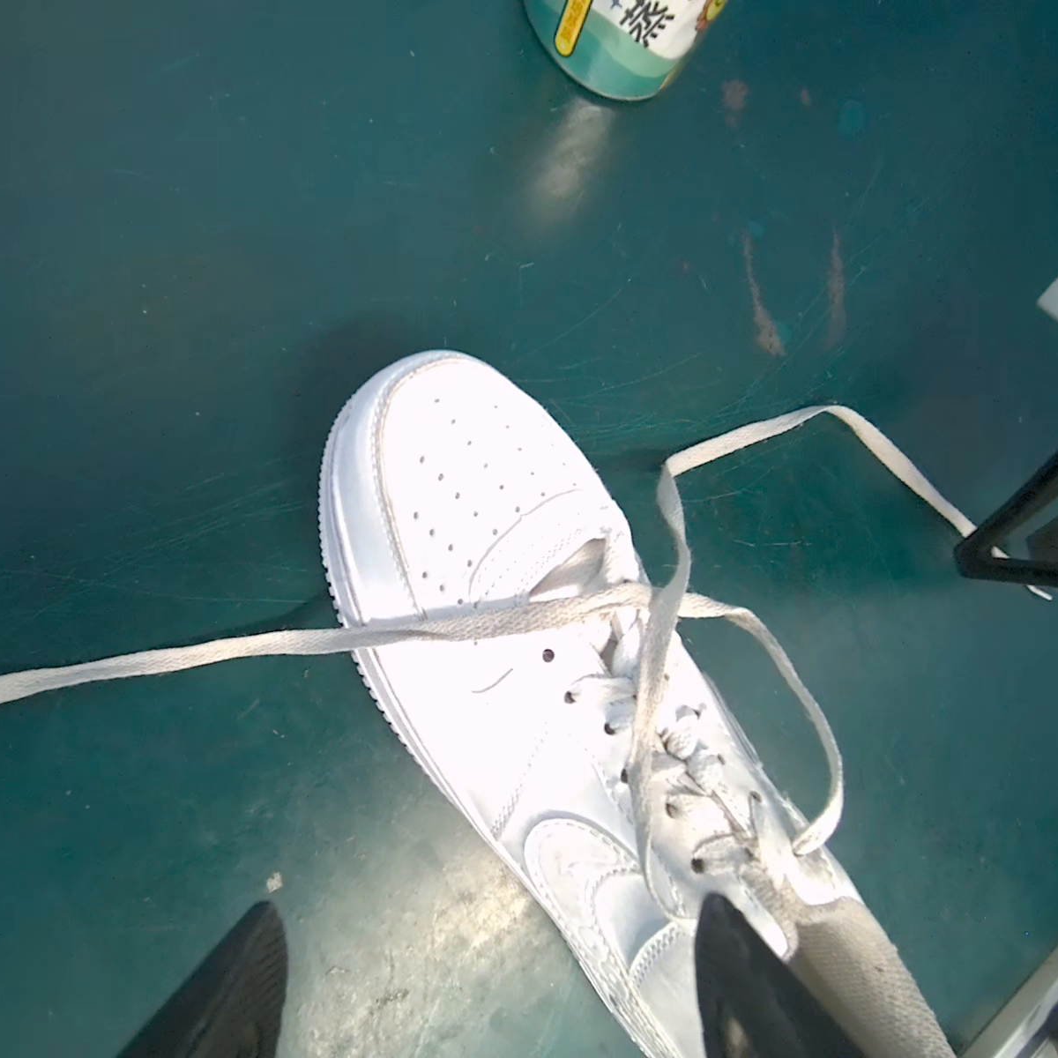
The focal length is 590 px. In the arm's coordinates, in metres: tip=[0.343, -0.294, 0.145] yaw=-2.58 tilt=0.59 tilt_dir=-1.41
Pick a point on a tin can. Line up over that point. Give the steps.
Tin can: pixel (619, 46)
Where the gripper would land: (388, 758)
Error right in the image ≈ 0.083 m
Error up in the image ≈ 0.255 m
Image right, in the arm's axes = (cos(yaw), sin(yaw)) = (cos(-2.58), sin(-2.58)) = (-0.846, -0.533)
Image up, in the arm's axes = (-sin(yaw), cos(yaw)) = (0.533, -0.846)
Move = error right × image right + error up × image up = 0.083 × (-0.846, -0.533) + 0.255 × (0.533, -0.846) = (0.066, -0.260) m
Target = tip + move = (0.343, -0.294) + (0.066, -0.260) = (0.409, -0.554) m
Length of the move = √(0.066² + (-0.260)²) = 0.268 m
Already lined up (within 0.02 m)? 0.268 ≥ 0.02, so no
